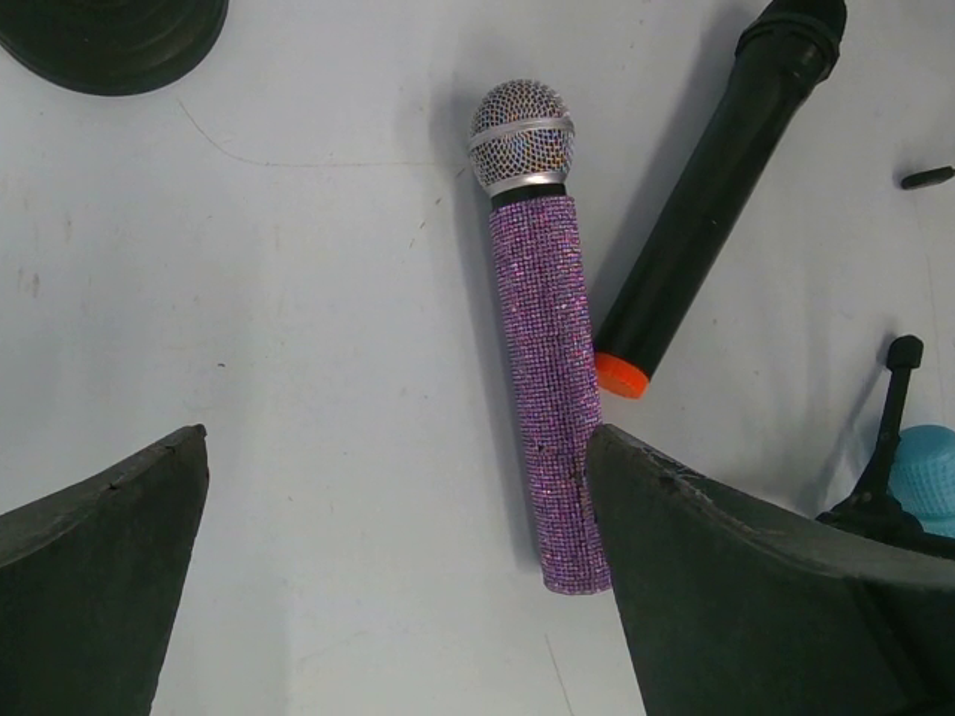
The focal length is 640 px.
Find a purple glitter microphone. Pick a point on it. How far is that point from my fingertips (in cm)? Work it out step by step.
Where the fingertips would meet: pixel (395, 441), depth ≈ 14.9 cm
Purple glitter microphone: pixel (523, 127), depth ≈ 28.4 cm
Ahead = object depth - fingertip depth = 28.4 - 14.9 = 13.5 cm
Right of the fingertips ≈ 5.5 cm
Down from the fingertips ≈ -12.2 cm
Straight-line distance = √(ahead² + right² + down²) = √(13.5² + 5.5² + (-12.2)²) = 19.0 cm
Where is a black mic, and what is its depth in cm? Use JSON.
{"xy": [787, 48], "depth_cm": 32.6}
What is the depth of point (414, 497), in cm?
30.9
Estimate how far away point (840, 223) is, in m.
0.38
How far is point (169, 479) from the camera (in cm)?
12.3
